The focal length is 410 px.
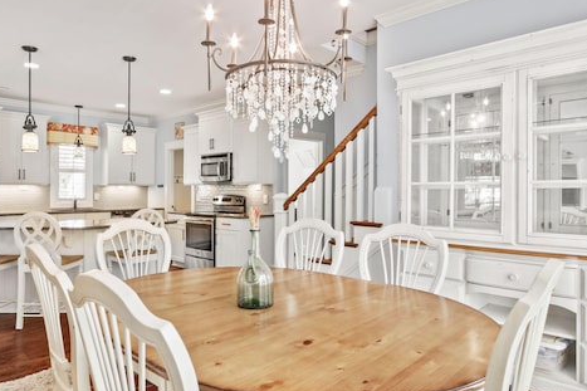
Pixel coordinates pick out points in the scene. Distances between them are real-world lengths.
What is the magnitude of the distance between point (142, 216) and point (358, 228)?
2441 millimetres

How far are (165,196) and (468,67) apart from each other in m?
5.79

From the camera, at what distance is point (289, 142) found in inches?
237

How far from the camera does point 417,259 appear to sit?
111 inches

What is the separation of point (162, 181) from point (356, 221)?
5.03 m

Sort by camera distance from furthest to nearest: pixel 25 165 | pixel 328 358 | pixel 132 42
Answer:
pixel 25 165 > pixel 132 42 > pixel 328 358

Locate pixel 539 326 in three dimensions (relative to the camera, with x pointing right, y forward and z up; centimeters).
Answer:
(60, 105, -32)

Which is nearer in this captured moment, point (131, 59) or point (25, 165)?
point (131, 59)

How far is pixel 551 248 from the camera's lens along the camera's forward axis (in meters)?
2.48

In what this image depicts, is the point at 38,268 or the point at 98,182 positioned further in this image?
the point at 98,182

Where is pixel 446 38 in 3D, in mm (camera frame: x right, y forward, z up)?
(1095, 3060, 1131)

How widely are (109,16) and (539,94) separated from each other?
309 centimetres

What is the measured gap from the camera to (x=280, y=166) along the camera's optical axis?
587 cm

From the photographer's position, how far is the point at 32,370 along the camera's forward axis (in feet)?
8.46

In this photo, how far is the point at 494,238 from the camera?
266 centimetres

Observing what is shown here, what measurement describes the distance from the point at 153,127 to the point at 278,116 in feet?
19.8

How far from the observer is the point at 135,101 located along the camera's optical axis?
617cm

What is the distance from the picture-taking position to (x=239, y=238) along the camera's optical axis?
526cm

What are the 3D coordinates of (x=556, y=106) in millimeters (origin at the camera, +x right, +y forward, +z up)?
(1533, 2536, 522)

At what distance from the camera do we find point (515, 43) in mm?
2575

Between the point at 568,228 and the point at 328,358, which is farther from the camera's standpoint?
the point at 568,228

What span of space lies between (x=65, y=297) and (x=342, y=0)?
159 cm

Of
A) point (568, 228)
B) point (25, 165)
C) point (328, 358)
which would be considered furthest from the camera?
point (25, 165)
